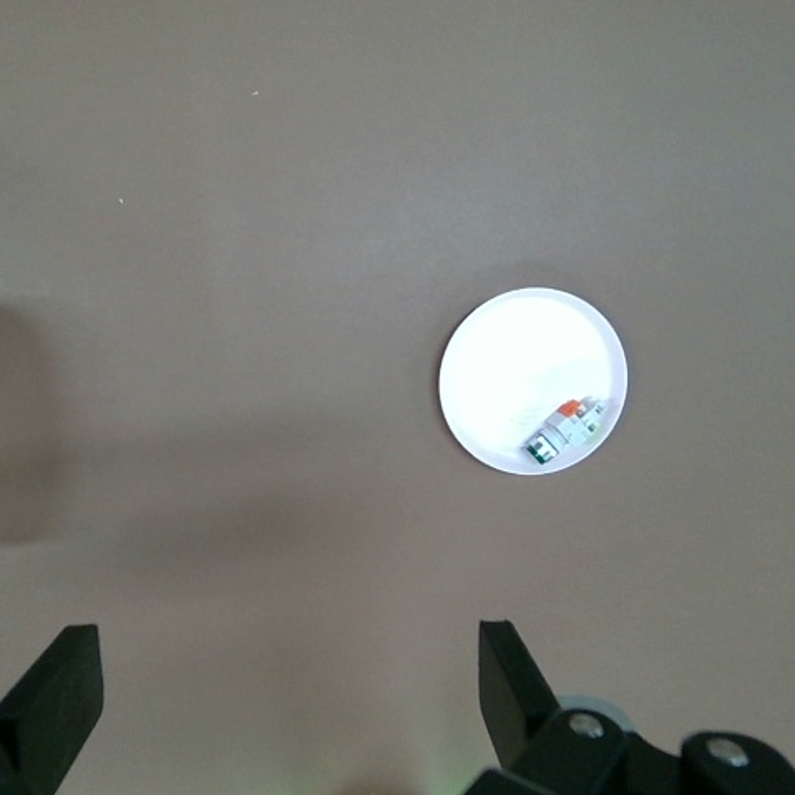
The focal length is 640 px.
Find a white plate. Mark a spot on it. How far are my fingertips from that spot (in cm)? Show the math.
Where the fingertips would meet: at (290, 634), depth ≈ 16.4 cm
White plate: at (533, 349), depth ≈ 63.7 cm
Ahead = object depth − fingertip depth = 63.7 − 16.4 = 47.3 cm
Right of the fingertips ≈ 21.1 cm
Down from the fingertips ≈ -11.1 cm
Total distance = √(ahead² + right² + down²) = √(47.3² + 21.1² + (-11.1)²) = 53.0 cm
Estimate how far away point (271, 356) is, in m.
0.646
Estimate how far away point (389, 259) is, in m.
0.632
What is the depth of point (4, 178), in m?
0.627
